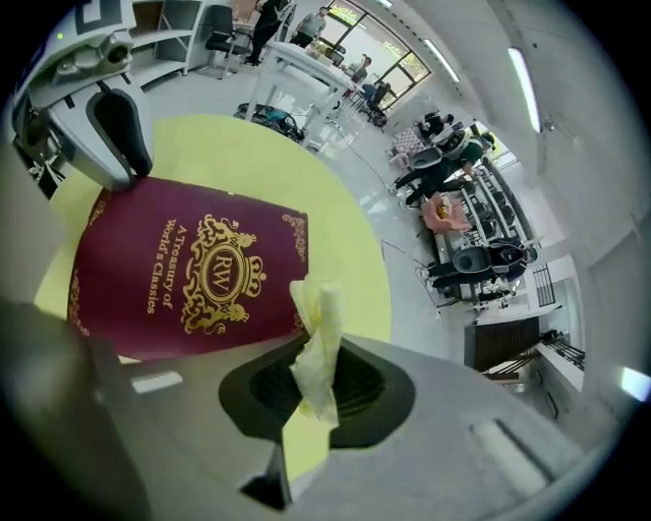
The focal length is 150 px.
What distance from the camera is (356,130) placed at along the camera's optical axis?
242.9 cm

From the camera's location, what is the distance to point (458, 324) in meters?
2.31

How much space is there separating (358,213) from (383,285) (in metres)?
0.15

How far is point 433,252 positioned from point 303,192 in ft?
10.30

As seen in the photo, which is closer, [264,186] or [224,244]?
[224,244]

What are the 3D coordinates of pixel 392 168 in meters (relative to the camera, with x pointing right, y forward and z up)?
(1.405, 2.688, 1.785)

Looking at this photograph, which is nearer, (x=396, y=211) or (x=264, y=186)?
(x=264, y=186)

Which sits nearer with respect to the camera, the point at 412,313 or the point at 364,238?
the point at 364,238

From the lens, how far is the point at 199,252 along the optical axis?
101mm

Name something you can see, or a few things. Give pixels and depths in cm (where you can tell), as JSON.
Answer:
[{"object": "cover", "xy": [184, 271], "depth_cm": 9.2}, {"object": "crumpled yellow cloth", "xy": [317, 340]}]

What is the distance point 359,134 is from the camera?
2425 millimetres

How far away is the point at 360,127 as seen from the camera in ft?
8.60

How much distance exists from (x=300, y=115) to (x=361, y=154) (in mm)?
1083

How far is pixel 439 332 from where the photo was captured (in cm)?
195.7

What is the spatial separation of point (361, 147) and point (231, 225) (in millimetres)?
2892

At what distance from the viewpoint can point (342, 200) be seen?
28.3cm

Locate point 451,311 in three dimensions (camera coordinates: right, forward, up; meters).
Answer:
(2.475, 2.343, -1.066)

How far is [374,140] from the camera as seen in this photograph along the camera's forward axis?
2757 mm
